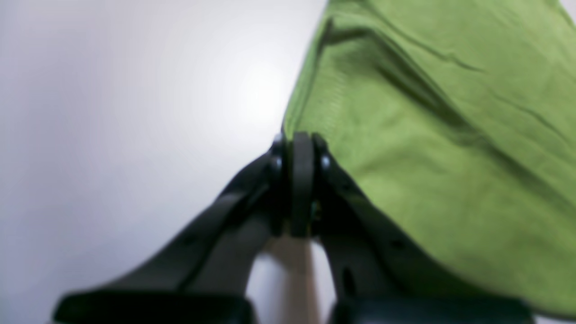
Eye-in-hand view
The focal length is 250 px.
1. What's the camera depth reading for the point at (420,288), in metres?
0.051
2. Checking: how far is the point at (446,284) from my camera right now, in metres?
0.051
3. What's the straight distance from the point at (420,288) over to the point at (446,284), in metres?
0.006
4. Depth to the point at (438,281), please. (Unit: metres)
0.052
